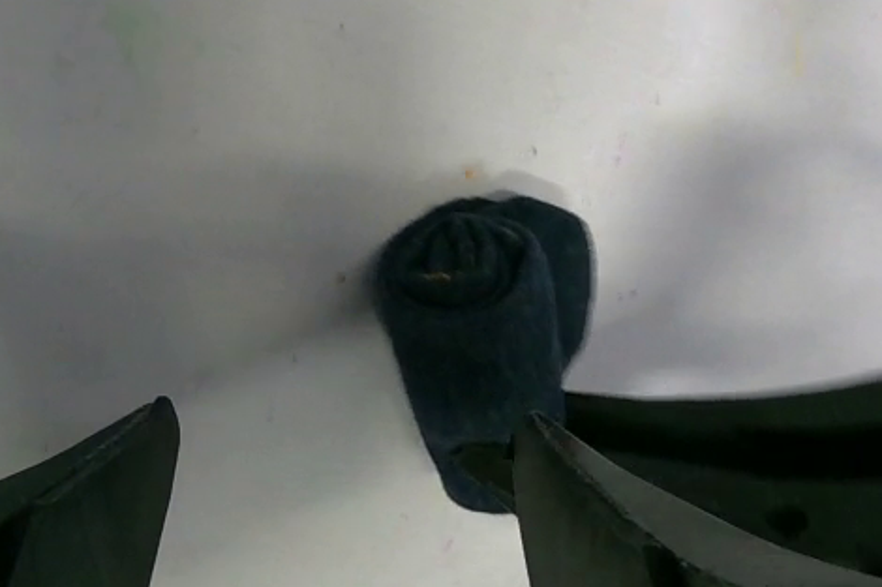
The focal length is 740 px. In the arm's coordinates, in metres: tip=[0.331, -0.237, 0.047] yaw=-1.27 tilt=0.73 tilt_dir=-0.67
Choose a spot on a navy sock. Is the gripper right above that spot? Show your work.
Navy sock: pixel (479, 323)
Spot straight below the gripper: (258, 351)
Gap right in the picture ~ 0.043 m
Gap up in the picture ~ 0.008 m
Picture right, in the arm's axes = (cos(yaw), sin(yaw)) = (cos(-1.27), sin(-1.27)) = (0.296, -0.955)
Picture up, in the arm's axes = (-sin(yaw), cos(yaw)) = (0.955, 0.296)
Move = gap right * picture right + gap up * picture up = 0.043 * (0.296, -0.955) + 0.008 * (0.955, 0.296) = (0.020, -0.039) m
New position = tip + move = (0.331, -0.237) + (0.020, -0.039) = (0.351, -0.276) m
Distance to move = sqrt(0.020**2 + (-0.039)**2) = 0.044 m
Lined up (within 0.02 m)? 0.044 >= 0.02, so no
